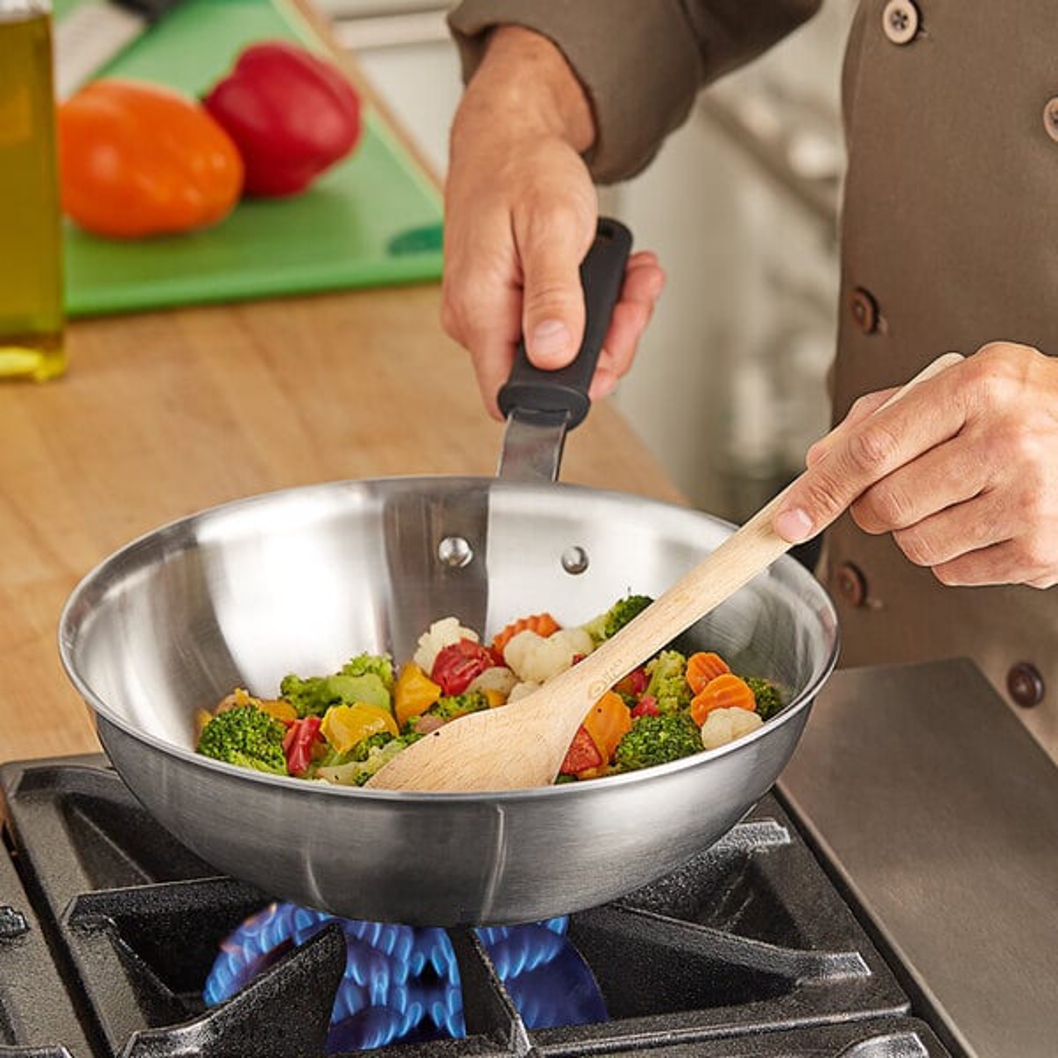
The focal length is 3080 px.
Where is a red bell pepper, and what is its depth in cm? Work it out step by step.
Pixel: (286, 115)
Edges: (254, 44), (312, 180)
Size in pixels = sqrt((312 - 254)**2 + (180 - 44)**2) = 148 px
Real size ~ 7.6 cm
Distance = focal length * real size / size in pixels = 3080 * 7.6 / 148 = 158.2 cm
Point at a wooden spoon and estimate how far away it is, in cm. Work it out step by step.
Pixel: (573, 692)
Edges: (372, 787), (960, 358)
Size in pixels = sqrt((960 - 372)**2 + (787 - 358)**2) = 728 px
Real size ~ 23.2 cm
Distance = focal length * real size / size in pixels = 3080 * 23.2 / 728 = 98.2 cm
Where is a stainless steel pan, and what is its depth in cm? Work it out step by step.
Pixel: (388, 600)
Edges: (66, 663), (806, 706)
Size in pixels = sqrt((806 - 66)**2 + (706 - 663)**2) = 741 px
Real size ~ 25.2 cm
Distance = focal length * real size / size in pixels = 3080 * 25.2 / 741 = 104.7 cm
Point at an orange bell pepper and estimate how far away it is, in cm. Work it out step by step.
Pixel: (143, 161)
Edges: (59, 133), (240, 193)
Size in pixels = sqrt((240 - 59)**2 + (193 - 133)**2) = 191 px
Real size ~ 9.5 cm
Distance = focal length * real size / size in pixels = 3080 * 9.5 / 191 = 153.2 cm
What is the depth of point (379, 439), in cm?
137.6
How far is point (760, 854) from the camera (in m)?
1.03
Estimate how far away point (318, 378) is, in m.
1.44
